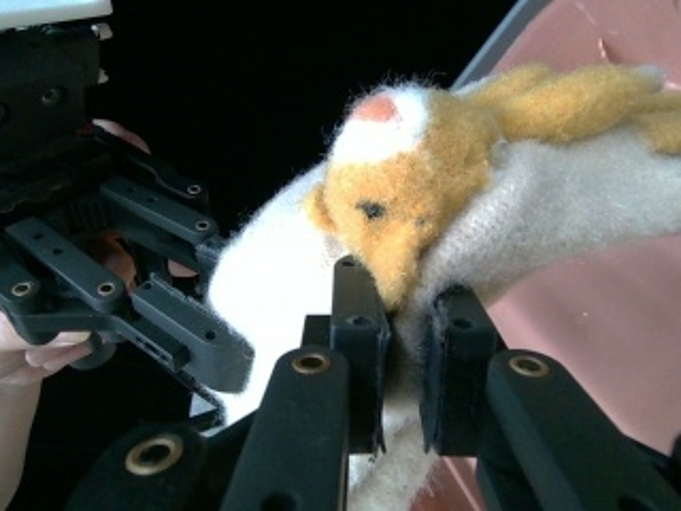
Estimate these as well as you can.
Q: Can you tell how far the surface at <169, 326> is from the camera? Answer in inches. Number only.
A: 5
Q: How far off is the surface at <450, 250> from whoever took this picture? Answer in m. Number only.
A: 0.09
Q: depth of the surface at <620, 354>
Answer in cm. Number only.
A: 22
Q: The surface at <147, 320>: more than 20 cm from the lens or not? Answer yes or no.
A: no
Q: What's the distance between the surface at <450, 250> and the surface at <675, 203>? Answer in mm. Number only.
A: 48
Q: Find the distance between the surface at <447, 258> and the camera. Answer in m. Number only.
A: 0.09
